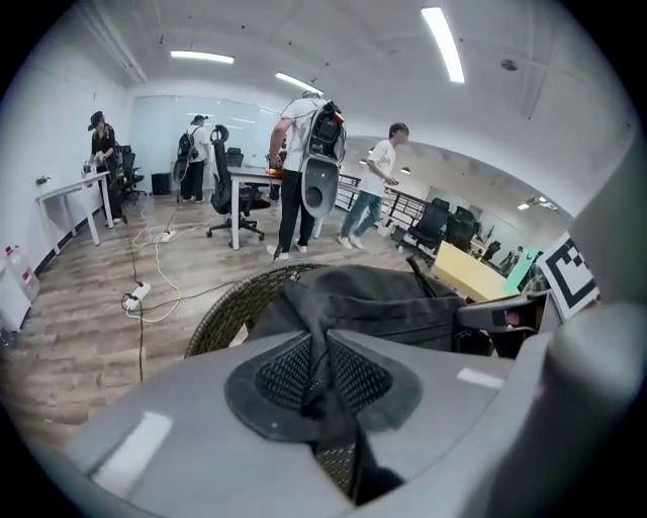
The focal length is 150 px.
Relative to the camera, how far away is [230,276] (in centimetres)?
118.1

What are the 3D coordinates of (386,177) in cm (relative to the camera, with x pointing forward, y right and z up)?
(157.8, 77.2, 92.9)

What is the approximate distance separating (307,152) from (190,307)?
55.40 inches

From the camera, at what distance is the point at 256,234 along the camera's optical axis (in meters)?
1.90

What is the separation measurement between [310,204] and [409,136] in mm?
3525

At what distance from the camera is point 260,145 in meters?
3.75

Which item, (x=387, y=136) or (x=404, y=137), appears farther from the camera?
(x=387, y=136)

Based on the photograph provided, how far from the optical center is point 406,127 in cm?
132.5

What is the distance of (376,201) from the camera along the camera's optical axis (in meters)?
1.84

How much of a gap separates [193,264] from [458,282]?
1787mm

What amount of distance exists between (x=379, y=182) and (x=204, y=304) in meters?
2.09

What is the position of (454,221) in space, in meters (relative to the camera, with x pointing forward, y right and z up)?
(1.748, 1.928, 0.519)

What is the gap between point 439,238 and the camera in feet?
7.75

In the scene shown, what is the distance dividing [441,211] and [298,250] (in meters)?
2.75

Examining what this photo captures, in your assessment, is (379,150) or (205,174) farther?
(205,174)

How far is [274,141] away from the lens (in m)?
0.97

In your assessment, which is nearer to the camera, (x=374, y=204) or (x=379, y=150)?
(x=379, y=150)

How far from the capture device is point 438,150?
2460 mm

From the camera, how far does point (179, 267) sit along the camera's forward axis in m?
1.06

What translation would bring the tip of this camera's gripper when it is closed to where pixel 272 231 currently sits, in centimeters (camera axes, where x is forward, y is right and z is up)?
(198.3, -69.1, 42.1)

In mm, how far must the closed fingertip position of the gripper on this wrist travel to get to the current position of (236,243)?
1633

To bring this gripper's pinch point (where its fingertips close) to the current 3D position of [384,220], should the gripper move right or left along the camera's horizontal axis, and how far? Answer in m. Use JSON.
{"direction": "right", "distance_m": 1.453}

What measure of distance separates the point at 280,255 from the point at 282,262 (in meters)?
0.08

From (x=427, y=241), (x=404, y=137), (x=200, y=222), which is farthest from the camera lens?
(x=427, y=241)

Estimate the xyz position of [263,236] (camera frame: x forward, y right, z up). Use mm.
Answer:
(1788, -699, 255)

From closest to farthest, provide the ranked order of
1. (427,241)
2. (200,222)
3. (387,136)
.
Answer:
(200,222)
(427,241)
(387,136)
